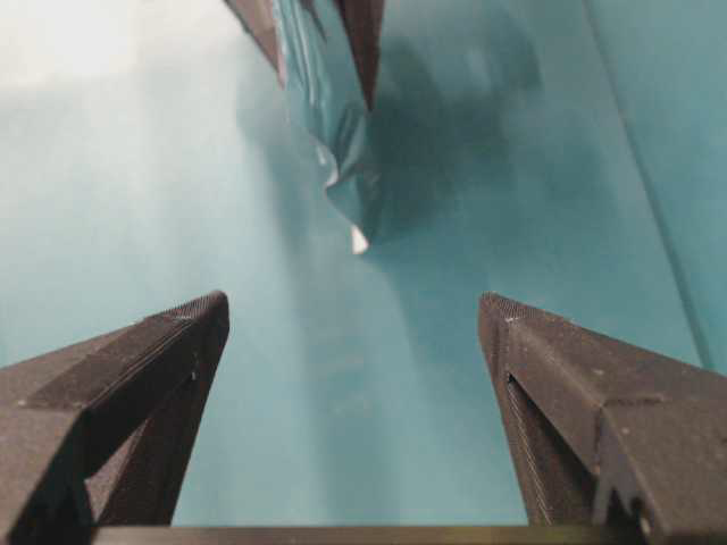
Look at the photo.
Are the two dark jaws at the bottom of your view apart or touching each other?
The two jaws are apart, with a wide gap between them.

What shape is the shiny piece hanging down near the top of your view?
It is a long, narrow strip that tapers towards its lower end.

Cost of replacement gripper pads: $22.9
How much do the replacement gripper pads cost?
The replacement gripper pads cost $22.9.

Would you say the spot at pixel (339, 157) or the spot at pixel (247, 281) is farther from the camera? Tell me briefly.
the spot at pixel (247, 281)

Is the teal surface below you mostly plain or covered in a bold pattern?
Mostly plain

